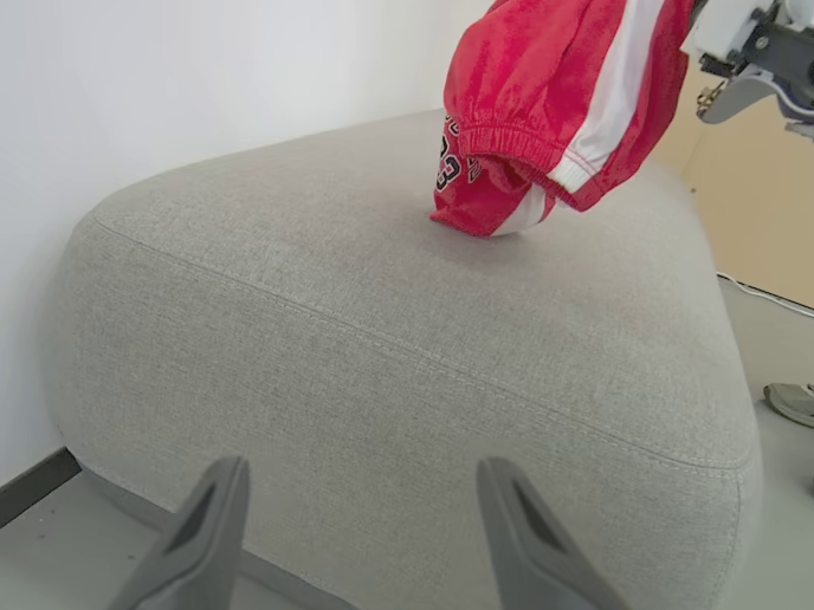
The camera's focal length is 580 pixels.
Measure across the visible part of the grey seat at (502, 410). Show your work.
Actual size ≈ 52.3 cm
Edge pixels: (46, 297), (762, 475)
Size in pixels = √((762 − 46)² + (475 − 297)²) = 738 px
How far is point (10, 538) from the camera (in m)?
0.55
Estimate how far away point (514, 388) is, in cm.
35.6
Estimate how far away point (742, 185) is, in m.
1.64
